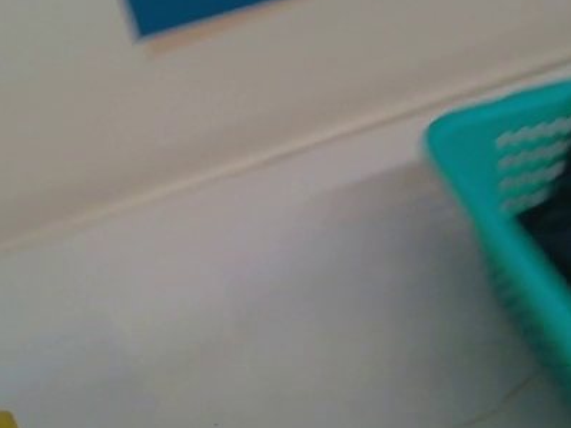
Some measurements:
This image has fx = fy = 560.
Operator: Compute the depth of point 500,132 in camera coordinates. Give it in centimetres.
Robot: 31.5
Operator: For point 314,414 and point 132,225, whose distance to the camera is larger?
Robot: point 132,225
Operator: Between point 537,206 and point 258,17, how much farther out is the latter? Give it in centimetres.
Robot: 11.8
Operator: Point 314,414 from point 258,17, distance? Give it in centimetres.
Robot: 31.6
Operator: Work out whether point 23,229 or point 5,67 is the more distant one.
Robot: point 23,229
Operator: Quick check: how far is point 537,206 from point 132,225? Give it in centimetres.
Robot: 30.9
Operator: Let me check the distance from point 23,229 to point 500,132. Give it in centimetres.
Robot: 39.3
